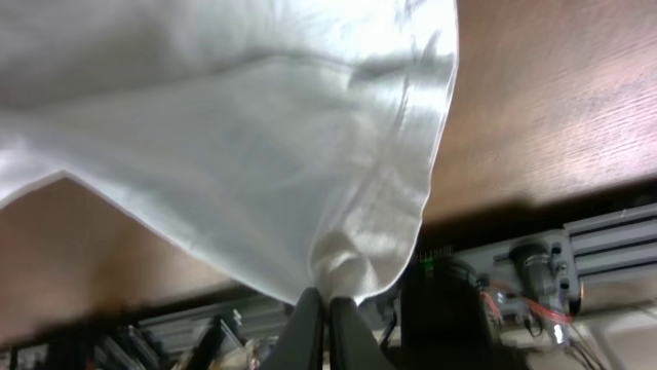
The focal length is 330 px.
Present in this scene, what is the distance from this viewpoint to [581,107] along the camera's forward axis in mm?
220

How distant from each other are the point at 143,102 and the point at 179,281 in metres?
0.204

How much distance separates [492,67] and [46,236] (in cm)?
48.7

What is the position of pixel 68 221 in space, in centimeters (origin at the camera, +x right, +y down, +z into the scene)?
(-28.6, 4.2, 36.6)

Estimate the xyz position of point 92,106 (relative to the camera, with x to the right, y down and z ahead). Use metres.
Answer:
(-0.204, -0.068, 0.289)

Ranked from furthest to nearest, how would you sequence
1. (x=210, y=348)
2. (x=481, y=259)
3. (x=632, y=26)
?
(x=210, y=348) > (x=481, y=259) > (x=632, y=26)

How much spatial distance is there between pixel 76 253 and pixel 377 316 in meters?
0.354

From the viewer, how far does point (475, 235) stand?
27.8 centimetres

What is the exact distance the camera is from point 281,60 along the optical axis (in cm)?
23.8

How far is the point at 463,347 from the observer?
0.199 metres

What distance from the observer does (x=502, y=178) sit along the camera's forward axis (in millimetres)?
252

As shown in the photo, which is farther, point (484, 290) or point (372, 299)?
point (372, 299)

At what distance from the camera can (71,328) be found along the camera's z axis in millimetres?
466

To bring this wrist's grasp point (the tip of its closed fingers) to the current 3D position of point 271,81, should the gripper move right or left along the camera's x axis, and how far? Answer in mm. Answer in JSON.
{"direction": "left", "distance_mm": 40}

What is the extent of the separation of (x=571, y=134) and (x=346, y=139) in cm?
15.6

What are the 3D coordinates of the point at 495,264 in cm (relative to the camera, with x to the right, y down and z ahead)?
(12.9, 6.1, 25.2)

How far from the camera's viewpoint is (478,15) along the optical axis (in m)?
0.208

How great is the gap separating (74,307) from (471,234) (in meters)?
0.501

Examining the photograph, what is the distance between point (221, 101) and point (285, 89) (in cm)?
5.5

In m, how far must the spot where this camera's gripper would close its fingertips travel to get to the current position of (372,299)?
0.212

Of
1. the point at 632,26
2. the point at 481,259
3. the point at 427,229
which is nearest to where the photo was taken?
the point at 632,26

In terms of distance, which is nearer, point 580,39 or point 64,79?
point 580,39

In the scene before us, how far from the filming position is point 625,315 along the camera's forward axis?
0.272 meters

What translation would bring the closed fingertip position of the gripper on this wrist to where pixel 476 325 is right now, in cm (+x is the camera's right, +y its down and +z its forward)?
(9.8, 5.6, 11.9)

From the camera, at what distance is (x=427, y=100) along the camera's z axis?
23.1cm

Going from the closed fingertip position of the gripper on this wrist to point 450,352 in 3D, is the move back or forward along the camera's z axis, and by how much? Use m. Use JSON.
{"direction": "forward", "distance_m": 0.097}

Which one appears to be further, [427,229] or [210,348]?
[210,348]
